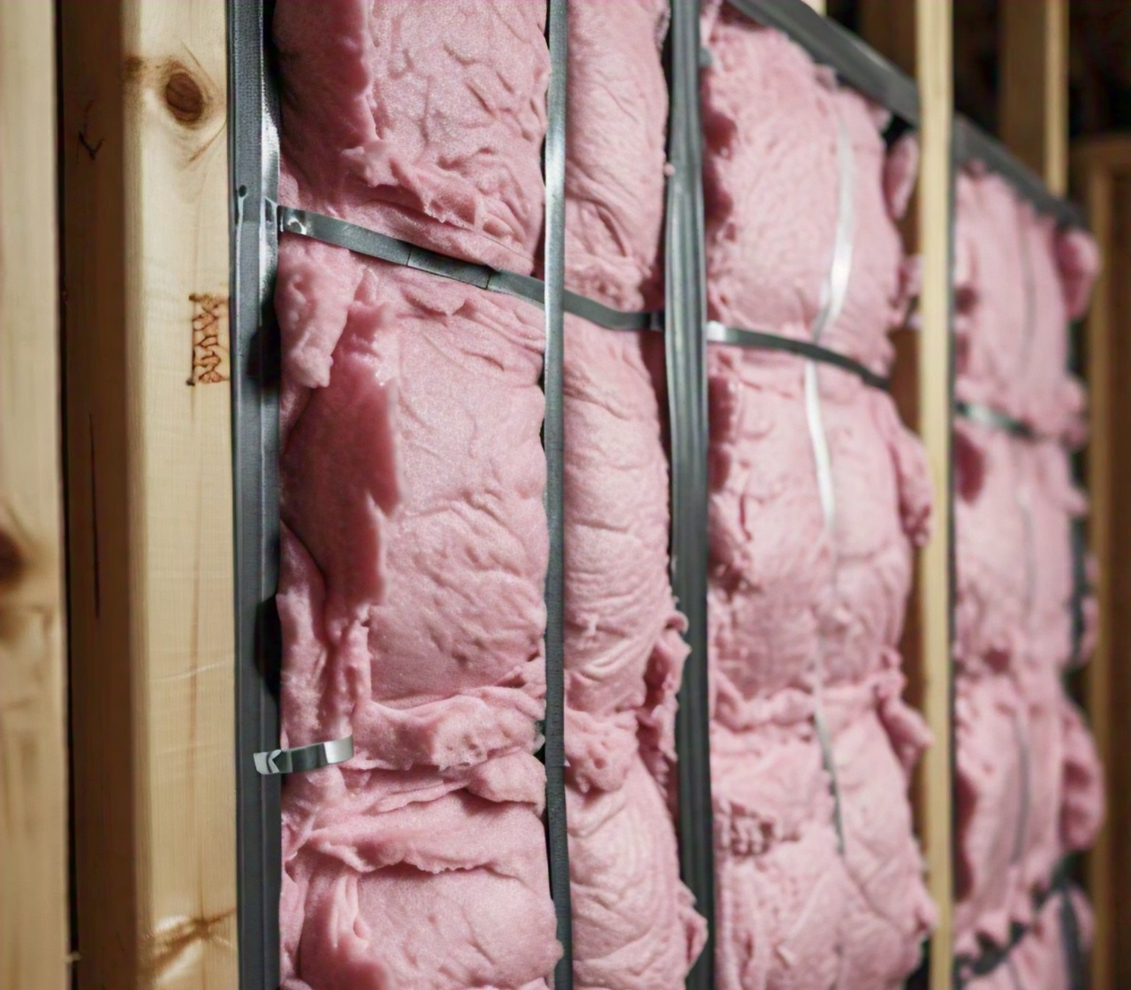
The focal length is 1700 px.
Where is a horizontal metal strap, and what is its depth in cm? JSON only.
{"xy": [451, 266], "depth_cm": 129.0}
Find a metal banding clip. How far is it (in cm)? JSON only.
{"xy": [304, 757], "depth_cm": 119.2}
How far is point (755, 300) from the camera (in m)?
1.63
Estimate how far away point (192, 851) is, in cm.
113.8
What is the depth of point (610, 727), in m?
1.43
